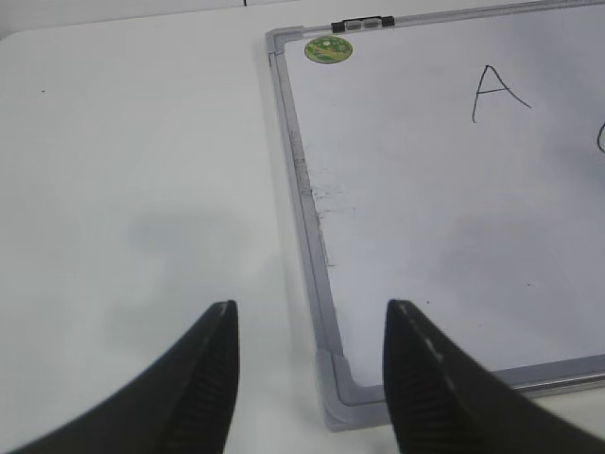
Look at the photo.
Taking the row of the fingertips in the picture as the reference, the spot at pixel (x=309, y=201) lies above it.
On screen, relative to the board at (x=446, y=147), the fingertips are lower.
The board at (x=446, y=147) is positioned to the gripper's right.
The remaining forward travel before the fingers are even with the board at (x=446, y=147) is 33.4 cm.
